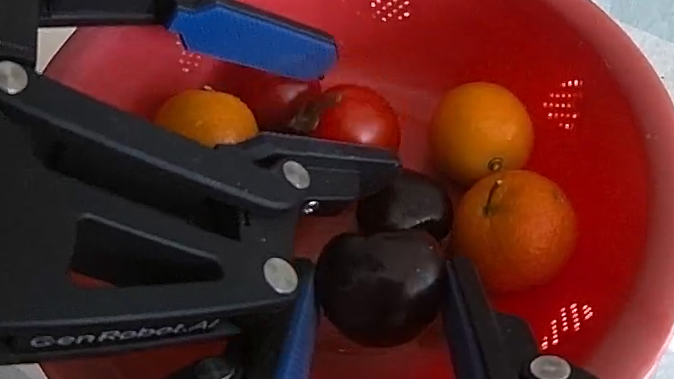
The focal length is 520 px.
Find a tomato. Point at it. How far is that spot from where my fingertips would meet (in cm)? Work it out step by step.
Where the fingertips would meet: at (381, 284), depth ≈ 12.9 cm
Tomato: at (349, 113), depth ≈ 16.2 cm
Ahead = object depth - fingertip depth = 16.2 - 12.9 = 3.3 cm
Right of the fingertips ≈ -1.0 cm
Down from the fingertips ≈ -4.5 cm
Total distance = √(ahead² + right² + down²) = √(3.3² + (-1.0)² + (-4.5)²) = 5.7 cm
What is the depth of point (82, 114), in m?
0.08
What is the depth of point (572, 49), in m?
0.17
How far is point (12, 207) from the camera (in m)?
0.06
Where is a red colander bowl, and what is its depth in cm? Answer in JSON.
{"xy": [425, 9], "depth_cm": 20.1}
